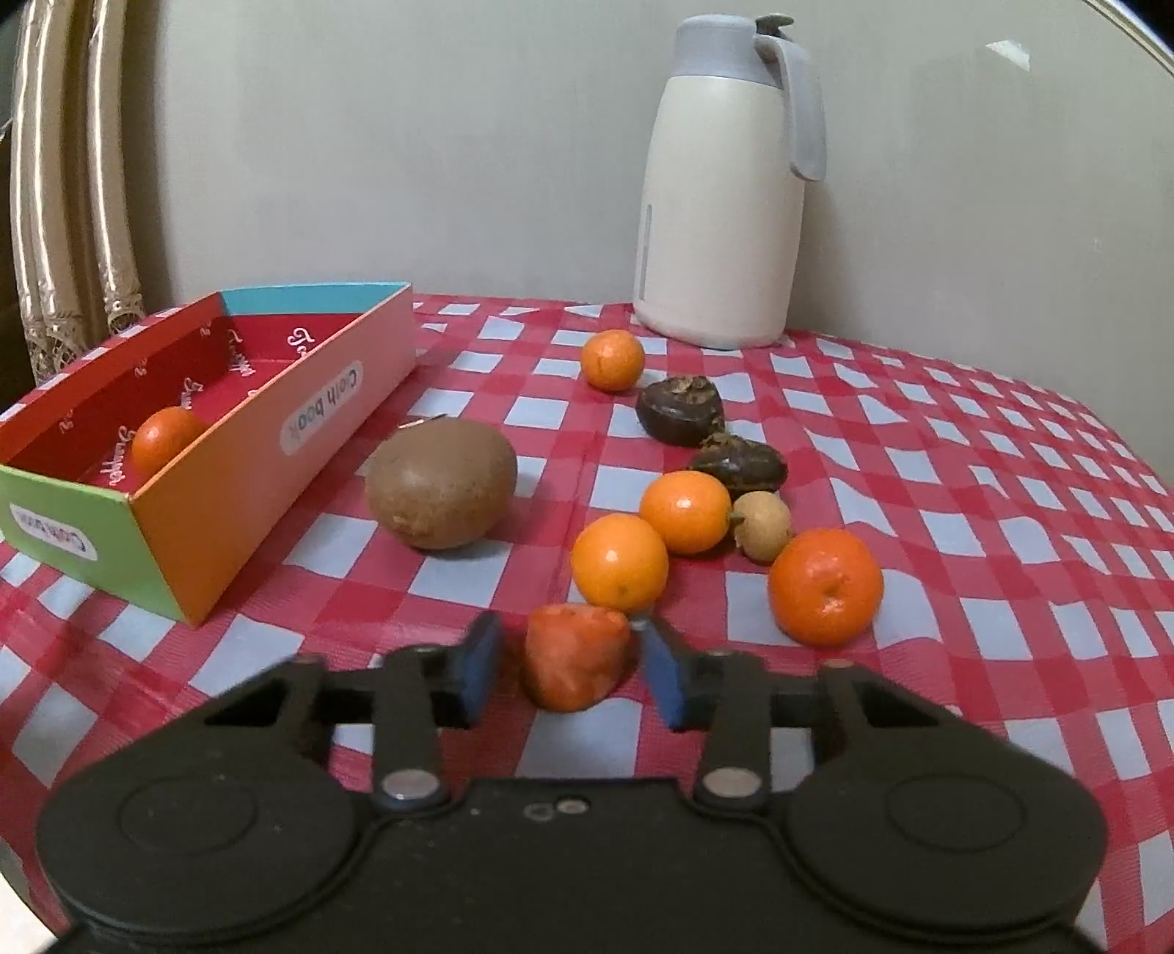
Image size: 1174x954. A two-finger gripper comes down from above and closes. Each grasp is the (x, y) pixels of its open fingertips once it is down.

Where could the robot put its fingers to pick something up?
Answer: [[353, 531], [539, 495]]

